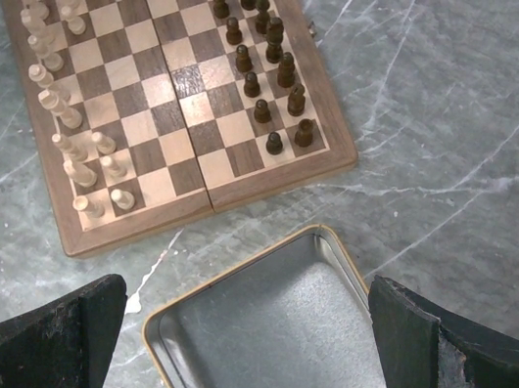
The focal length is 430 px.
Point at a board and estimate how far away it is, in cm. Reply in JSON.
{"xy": [134, 228], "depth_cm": 39.2}
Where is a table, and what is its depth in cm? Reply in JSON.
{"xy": [477, 216], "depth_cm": 40.8}
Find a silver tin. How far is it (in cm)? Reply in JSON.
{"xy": [271, 342], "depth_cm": 39.1}
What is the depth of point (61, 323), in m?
0.104
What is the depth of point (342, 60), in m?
0.437
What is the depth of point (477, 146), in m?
0.419
